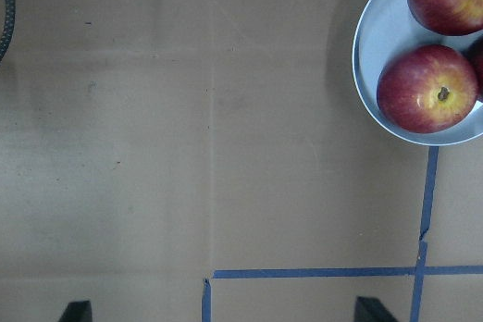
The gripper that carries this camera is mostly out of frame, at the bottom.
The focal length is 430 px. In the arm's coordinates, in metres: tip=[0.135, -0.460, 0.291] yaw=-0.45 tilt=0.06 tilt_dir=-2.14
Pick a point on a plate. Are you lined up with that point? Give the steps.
Plate: at (387, 31)
Going straight down, the gripper lands at: (203, 168)
Gap right in the image ≈ 0.178 m
Gap up in the image ≈ 0.134 m
Image right, in the arm's axes = (cos(yaw), sin(yaw)) = (cos(-0.45), sin(-0.45)) = (0.900, -0.435)
Image up, in the arm's axes = (-sin(yaw), cos(yaw)) = (0.435, 0.900)
Move = gap right × image right + gap up × image up = 0.178 × (0.900, -0.435) + 0.134 × (0.435, 0.900) = (0.218, 0.043) m
New position = tip + move = (0.135, -0.460) + (0.218, 0.043) = (0.353, -0.417) m
Length of the move = √(0.218² + 0.043²) = 0.222 m
Lined up (within 0.02 m)? 0.222 ≥ 0.02, so no
